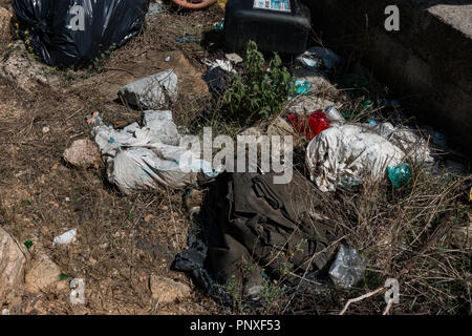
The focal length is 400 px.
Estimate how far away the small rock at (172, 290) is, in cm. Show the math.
Edges: (149, 283), (190, 293)
Actual size ≈ 24.2 cm
Apparent size = √((190 − 149)² + (293 − 283)²) = 42 px
Distance = focal length × actual size ÷ apparent size = 400 × 24.2 ÷ 42 = 230.5 cm
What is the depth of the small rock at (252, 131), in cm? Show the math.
Edges: (239, 131), (263, 133)
Actual size ≈ 18.3 cm
Apparent size = √((263 − 239)² + (133 − 131)²) = 24 px
Distance = focal length × actual size ÷ apparent size = 400 × 18.3 ÷ 24 = 305.0 cm
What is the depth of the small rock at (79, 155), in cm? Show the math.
Edges: (62, 154), (101, 154)
Actual size ≈ 27.1 cm
Apparent size = 101 − 62 = 39 px
Distance = focal length × actual size ÷ apparent size = 400 × 27.1 ÷ 39 = 277.9 cm
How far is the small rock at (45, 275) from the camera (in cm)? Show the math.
Edges: (37, 253), (37, 292)
Actual size ≈ 21.8 cm
Apparent size = 292 − 253 = 39 px
Distance = focal length × actual size ÷ apparent size = 400 × 21.8 ÷ 39 = 223.6 cm
